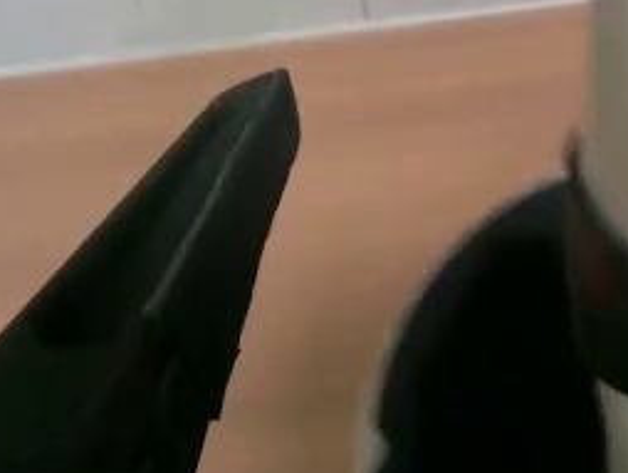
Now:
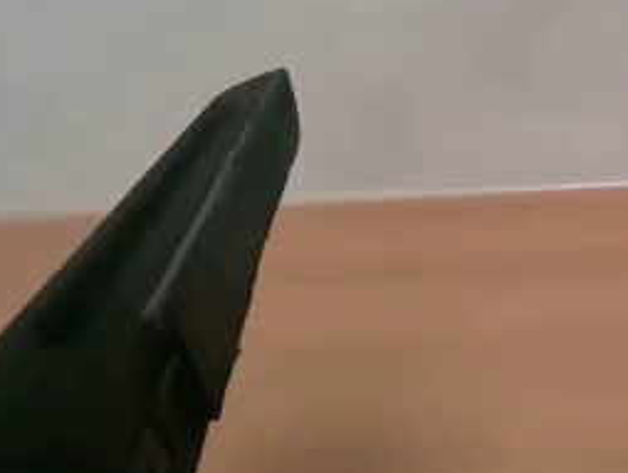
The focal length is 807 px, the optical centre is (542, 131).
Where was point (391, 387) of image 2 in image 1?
out of view
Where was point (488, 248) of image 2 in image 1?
[101, 114]
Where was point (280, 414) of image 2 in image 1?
out of view
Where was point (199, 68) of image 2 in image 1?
out of view
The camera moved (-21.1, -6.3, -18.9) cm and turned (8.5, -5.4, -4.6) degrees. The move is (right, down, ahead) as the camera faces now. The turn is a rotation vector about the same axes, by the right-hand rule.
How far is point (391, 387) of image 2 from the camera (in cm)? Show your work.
Match in image 1: out of view, so can't triangulate
Depth by eye ≈ 63.3 cm
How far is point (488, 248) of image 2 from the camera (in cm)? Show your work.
Match in image 1: (101, 114)
Lens distortion: small
With the camera's turn undone = (101, 114) rotated by (-8.5, 5.4, 4.6) degrees = (191, 201)
Disparity in x = 191 - 488 = -297 px
Pixels from centre = 191 - 542 = -351 px
Depth = (focal length * move right - pixels from centre * move ahead) / disparity = (807 * (-21.1) - (-351) * (-18.9)) / (-297) = (-17027.7 - 6633.9) / (-297) = -23661.6 / (-297) = 79.7 cm
